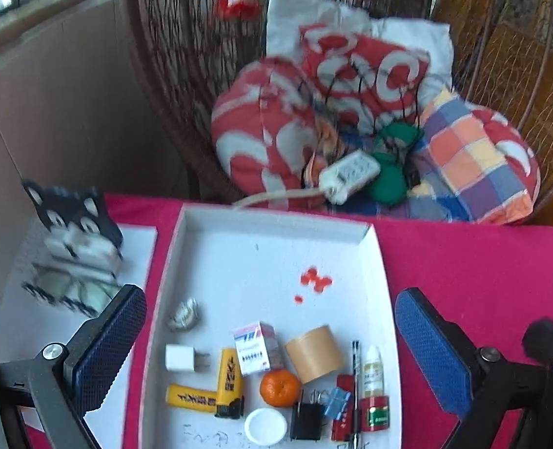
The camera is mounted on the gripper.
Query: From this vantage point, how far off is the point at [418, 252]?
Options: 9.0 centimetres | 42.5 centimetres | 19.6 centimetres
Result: 42.5 centimetres
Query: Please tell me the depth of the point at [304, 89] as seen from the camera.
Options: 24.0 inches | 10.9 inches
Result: 24.0 inches
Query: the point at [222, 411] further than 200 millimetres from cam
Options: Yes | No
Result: Yes
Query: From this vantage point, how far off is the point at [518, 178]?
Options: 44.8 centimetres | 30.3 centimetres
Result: 44.8 centimetres
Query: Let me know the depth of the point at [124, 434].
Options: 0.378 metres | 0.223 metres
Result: 0.223 metres
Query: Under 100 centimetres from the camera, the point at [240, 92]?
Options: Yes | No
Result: Yes
